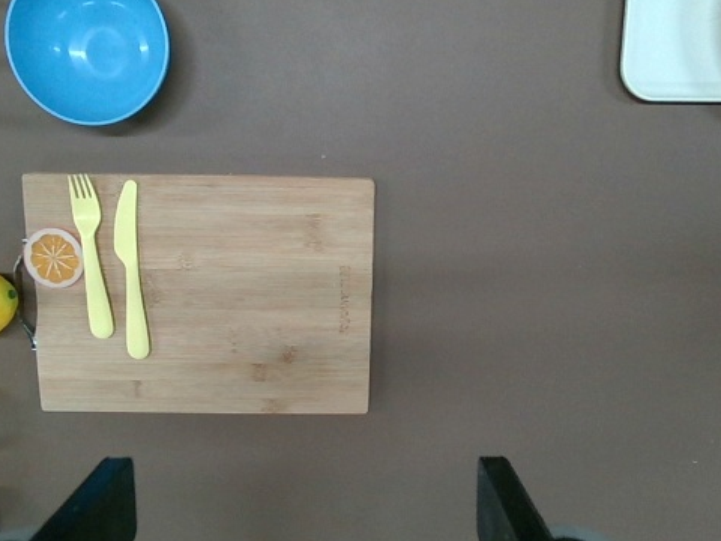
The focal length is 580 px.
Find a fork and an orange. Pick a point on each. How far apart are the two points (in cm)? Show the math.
Fork: pixel (87, 214), depth ~ 54.2 cm
Orange: pixel (50, 254), depth ~ 55.0 cm
Gap in the image plane ~ 5.5 cm
Depth gap = 55.0 - 54.2 = 0.8 cm
Total distance = sqrt(gap in the image plane**2 + depth gap**2) = sqrt(5.5**2 + 0.8**2) = 5.6 cm
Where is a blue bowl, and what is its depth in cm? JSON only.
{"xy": [87, 36], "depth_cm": 52.4}
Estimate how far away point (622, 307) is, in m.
0.590
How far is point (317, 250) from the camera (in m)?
0.560
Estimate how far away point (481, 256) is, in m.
0.578
